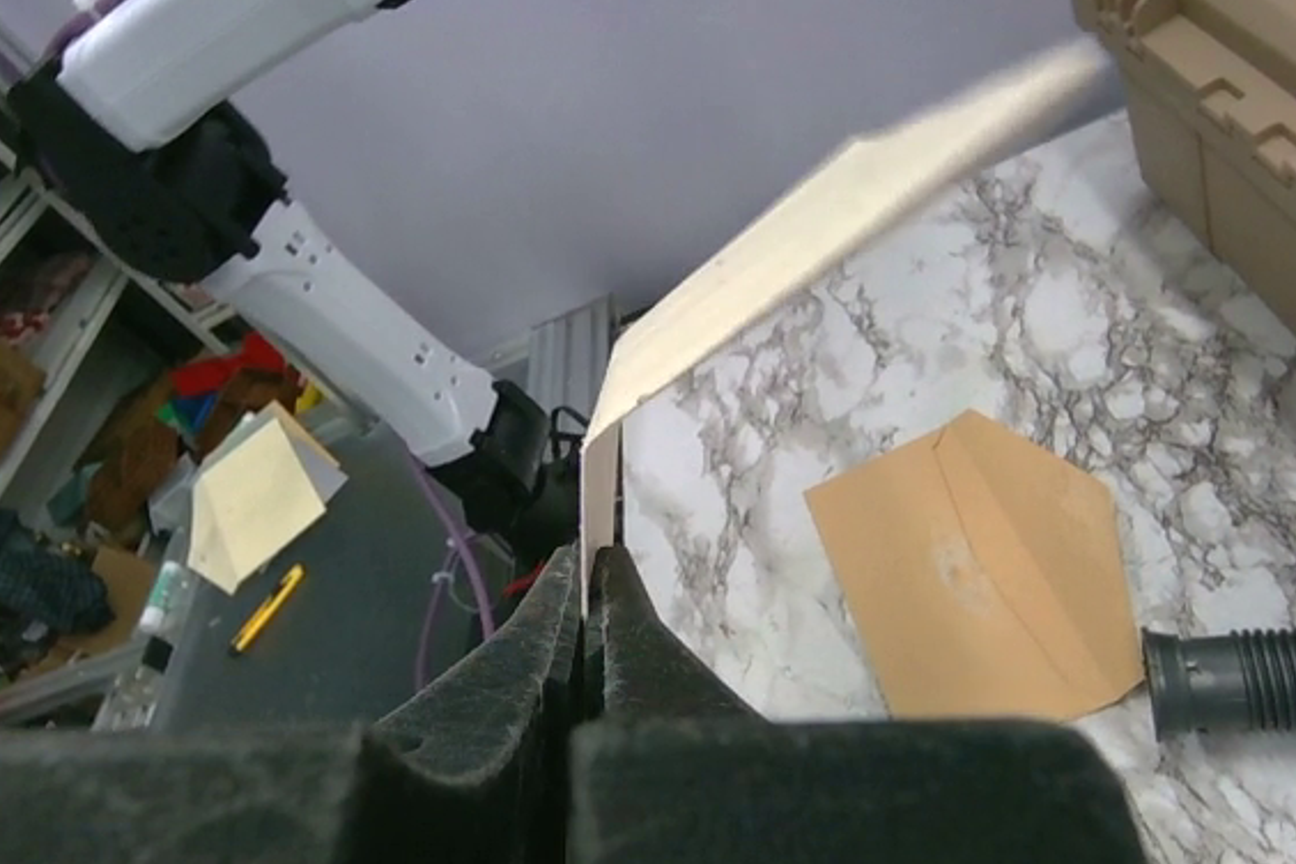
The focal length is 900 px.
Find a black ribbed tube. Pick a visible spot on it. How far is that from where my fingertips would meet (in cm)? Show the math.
Where the fingertips would meet: at (598, 561), depth ~ 14.9 cm
Black ribbed tube: at (1294, 679), depth ~ 39.1 cm
Forward = object depth - fingertip depth = 39.1 - 14.9 = 24.2 cm
Right of the fingertips ~ 29.6 cm
Down from the fingertips ~ 8.4 cm
Straight-line distance = sqrt(forward**2 + right**2 + down**2) = sqrt(24.2**2 + 29.6**2 + 8.4**2) = 39.1 cm
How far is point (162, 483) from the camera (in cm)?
248.8
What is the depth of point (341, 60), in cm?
75.3
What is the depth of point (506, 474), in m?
0.63
